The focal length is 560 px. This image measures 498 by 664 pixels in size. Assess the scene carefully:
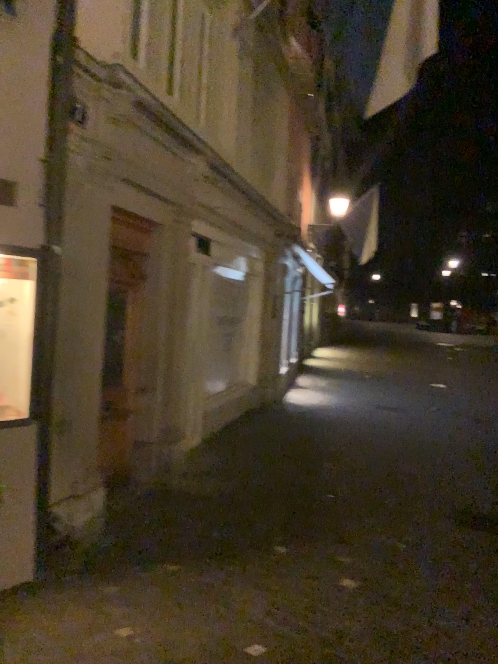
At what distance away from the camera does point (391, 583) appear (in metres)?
3.59

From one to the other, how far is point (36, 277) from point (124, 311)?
1785 mm

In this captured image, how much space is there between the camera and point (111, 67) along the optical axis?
11.6 feet

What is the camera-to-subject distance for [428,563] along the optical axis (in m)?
3.95

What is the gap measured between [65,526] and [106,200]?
224cm

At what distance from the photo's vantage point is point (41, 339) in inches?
126

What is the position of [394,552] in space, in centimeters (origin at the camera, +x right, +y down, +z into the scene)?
(107, 167, 409)

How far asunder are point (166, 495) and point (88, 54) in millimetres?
3502

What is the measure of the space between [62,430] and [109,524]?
1.02m

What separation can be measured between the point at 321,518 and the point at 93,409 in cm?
214

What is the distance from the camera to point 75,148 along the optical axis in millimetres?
3412

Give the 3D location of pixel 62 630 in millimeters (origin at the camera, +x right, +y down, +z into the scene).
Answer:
(-929, 1528, 2779)

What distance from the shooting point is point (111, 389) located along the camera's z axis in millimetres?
4855

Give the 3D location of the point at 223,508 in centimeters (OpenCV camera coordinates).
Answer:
(-21, 156, 472)

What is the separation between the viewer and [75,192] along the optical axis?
11.3 ft

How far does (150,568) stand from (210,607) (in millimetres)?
569

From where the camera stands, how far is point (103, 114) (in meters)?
3.64

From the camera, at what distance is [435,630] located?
3.09 metres
